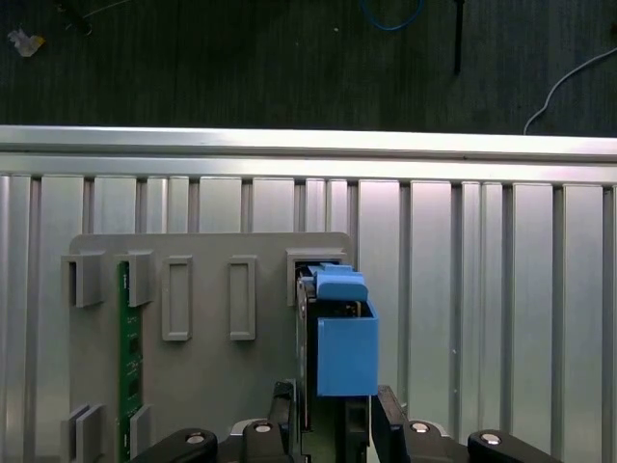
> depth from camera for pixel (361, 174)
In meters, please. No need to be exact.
Its depth is about 0.29 meters.
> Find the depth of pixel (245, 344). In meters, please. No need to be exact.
I'd estimate 0.28 meters.
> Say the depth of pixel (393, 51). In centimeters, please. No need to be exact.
Close to 111 centimeters.
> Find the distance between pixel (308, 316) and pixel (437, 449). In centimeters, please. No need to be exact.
Estimated: 5 centimeters.
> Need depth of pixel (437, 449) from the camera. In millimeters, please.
It's 95 millimeters away.
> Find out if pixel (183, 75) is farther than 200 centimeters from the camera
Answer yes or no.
no
